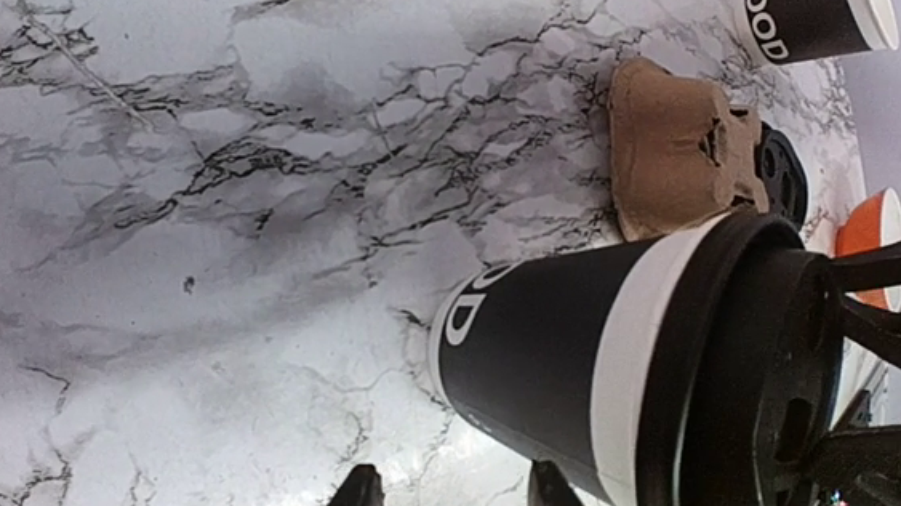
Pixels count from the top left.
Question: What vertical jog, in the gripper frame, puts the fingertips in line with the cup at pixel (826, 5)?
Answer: 8.9 centimetres up

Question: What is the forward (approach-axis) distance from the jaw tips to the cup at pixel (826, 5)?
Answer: 24.5 centimetres

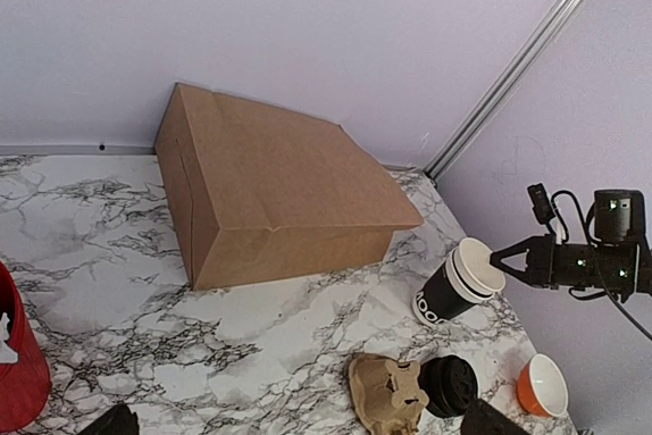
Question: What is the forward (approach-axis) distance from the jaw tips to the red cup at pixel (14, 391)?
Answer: 7.6 centimetres

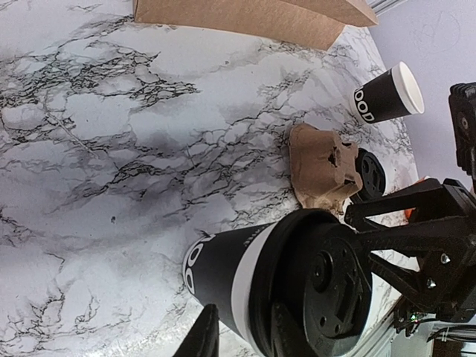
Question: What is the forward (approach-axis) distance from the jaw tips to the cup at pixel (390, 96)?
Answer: 27.8 centimetres

